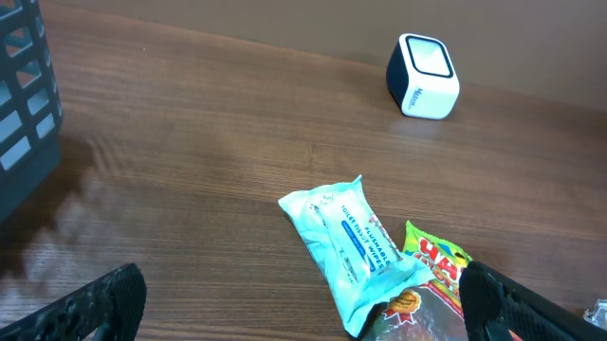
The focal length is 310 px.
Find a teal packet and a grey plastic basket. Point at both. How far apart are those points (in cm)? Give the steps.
Teal packet: pixel (370, 271), depth ≈ 22.0 cm
Grey plastic basket: pixel (30, 107), depth ≈ 21.7 cm
Difference across the image ≈ 26.9 cm
Depth difference = 22.0 - 21.7 = 0.3 cm
Straight-line distance = √(difference across the image² + depth difference²) = √(26.9² + 0.3²) = 26.9 cm
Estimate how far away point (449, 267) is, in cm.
26.4
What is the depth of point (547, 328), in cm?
6.3
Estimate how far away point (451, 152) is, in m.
0.439
